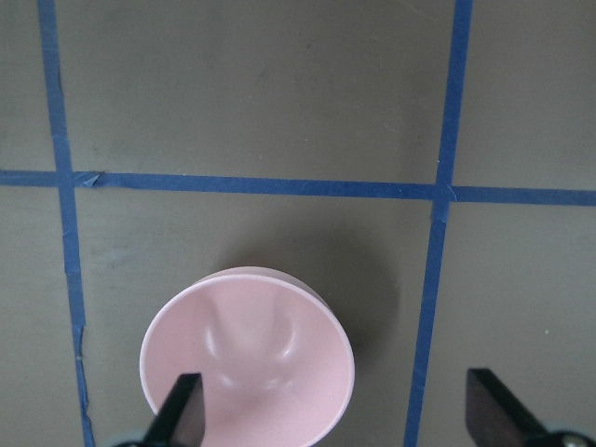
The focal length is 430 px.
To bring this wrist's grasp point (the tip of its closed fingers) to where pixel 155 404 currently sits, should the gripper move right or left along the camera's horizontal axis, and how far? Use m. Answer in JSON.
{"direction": "left", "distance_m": 0.095}

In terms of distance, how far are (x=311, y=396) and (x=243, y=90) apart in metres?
0.192

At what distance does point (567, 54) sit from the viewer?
9.70 inches

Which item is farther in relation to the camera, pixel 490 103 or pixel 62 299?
pixel 62 299

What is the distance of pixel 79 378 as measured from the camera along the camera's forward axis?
307 mm

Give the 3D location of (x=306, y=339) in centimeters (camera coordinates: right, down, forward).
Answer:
(0.5, 7.5, 28.3)

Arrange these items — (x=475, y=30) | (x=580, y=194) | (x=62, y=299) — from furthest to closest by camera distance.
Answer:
1. (x=62, y=299)
2. (x=580, y=194)
3. (x=475, y=30)

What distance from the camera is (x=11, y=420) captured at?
0.317 meters

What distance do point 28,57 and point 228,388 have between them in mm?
238

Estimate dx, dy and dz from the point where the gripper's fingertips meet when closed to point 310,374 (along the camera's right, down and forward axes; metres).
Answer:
(-0.005, 0.039, 0.119)

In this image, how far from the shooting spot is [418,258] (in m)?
0.280

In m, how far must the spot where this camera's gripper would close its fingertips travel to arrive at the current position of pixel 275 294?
0.126

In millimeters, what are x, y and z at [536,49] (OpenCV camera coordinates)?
(136, -100, 246)

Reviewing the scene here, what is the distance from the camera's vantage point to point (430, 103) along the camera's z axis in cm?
25.5

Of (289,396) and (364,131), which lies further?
(289,396)

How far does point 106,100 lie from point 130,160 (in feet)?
0.123

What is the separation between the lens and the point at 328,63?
0.249m

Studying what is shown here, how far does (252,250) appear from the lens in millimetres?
281

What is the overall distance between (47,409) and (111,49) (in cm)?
25.6

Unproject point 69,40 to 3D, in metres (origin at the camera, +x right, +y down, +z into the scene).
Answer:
(-0.132, -0.106, 0.248)

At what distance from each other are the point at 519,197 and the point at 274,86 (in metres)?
0.165

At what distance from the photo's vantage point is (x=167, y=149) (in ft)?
0.865

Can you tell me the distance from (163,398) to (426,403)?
7.16 inches

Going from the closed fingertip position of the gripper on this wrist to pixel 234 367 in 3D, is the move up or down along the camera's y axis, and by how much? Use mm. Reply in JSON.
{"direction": "down", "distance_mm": 40}

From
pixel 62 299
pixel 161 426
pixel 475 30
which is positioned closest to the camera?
pixel 161 426

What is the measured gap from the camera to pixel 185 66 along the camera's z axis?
0.823 ft
